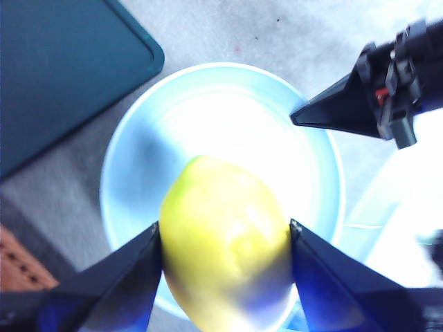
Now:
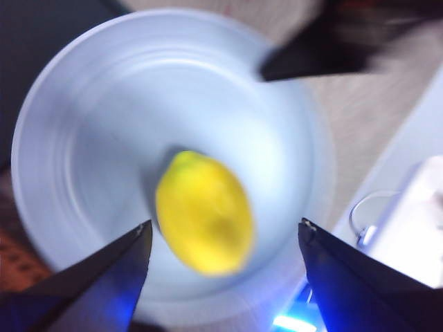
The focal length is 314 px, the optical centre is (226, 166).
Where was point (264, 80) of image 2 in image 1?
[292, 123]
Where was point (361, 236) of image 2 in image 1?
hidden
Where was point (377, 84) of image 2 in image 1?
hidden
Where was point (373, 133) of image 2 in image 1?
[360, 172]
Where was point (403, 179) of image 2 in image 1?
[384, 216]
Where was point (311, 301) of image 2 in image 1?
[299, 327]
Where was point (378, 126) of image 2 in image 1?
[365, 166]
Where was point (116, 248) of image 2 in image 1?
on the gripper
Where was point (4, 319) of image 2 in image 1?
on the gripper
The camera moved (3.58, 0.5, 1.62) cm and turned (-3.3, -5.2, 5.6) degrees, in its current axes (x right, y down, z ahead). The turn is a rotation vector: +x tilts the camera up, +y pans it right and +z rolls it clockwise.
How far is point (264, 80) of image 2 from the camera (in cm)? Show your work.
In image 1: (292, 123)
Lens distortion: small
Without the rotation = (292, 123) rotated by (3.3, 5.2, -5.6) degrees = (318, 95)
Shift in x = 318 − 264 = 54 px
Pixels from centre = 318 − 226 = 92 px
Depth = (focal length × move right − pixels from centre × move ahead) / shift = (314 × 3.58 − 92 × 1.62) / 54 = (1124.12 − 149.04) / 54 = 975.08 / 54 = 18.1 cm
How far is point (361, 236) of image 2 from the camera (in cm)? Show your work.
In image 1: hidden, so can't triangulate
Estimated depth ≈ 34.7 cm
